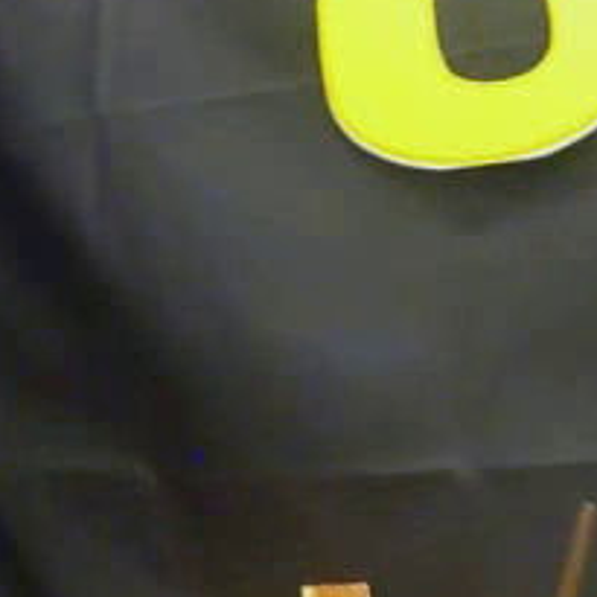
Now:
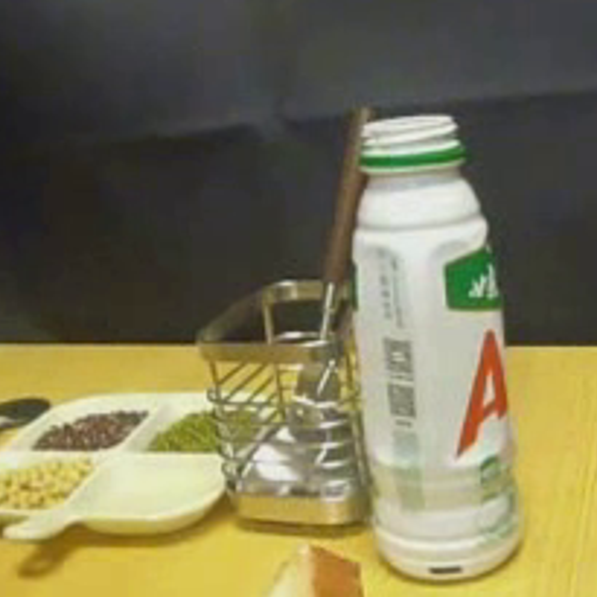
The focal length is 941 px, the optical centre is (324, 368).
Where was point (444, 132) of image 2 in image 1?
out of view
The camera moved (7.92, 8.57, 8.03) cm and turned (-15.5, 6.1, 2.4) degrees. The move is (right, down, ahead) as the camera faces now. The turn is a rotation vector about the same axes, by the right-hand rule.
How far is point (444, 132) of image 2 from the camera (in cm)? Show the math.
Match in image 1: out of view, so can't triangulate
Estimated depth ≈ 34.0 cm
